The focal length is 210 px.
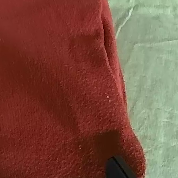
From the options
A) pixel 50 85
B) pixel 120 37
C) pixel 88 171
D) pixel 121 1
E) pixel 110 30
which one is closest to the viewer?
pixel 88 171

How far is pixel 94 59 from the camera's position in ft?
0.62

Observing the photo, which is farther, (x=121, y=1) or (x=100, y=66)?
(x=121, y=1)

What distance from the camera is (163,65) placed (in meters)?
0.24

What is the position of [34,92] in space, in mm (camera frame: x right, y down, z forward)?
(-44, 3, 166)

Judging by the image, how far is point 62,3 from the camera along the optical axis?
0.24m

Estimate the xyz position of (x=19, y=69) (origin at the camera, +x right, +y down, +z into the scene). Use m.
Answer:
(-0.061, -0.018, 0.178)

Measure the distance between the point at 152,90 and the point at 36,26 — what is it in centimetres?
14.5

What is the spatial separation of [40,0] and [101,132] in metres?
0.19

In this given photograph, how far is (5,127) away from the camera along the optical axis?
0.506 feet

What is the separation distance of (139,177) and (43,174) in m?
0.07

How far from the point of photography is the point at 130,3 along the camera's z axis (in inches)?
11.53

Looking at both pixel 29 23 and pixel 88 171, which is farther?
pixel 29 23

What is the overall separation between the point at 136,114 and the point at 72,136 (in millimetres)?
81

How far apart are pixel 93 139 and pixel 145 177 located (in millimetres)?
68

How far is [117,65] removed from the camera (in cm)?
19.5

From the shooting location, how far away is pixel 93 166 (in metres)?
0.14

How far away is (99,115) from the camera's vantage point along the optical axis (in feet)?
0.50

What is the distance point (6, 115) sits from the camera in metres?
0.16

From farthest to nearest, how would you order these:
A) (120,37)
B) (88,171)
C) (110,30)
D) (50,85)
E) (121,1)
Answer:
1. (121,1)
2. (120,37)
3. (110,30)
4. (50,85)
5. (88,171)

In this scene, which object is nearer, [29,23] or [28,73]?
[28,73]

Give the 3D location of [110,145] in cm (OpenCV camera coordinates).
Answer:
(1.6, 3.8, 14.0)
